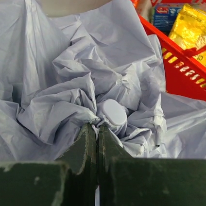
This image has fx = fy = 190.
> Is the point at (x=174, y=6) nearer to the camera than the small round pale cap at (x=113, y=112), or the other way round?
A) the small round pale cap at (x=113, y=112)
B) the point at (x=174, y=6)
A)
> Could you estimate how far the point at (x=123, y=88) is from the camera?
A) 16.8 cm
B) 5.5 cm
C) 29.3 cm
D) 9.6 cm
A)
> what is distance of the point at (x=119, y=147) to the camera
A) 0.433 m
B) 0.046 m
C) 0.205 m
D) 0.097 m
D)
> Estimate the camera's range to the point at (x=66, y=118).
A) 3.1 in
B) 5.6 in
B)
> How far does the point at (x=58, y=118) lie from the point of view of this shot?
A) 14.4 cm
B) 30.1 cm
A)
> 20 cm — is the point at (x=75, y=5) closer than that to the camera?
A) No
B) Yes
A)
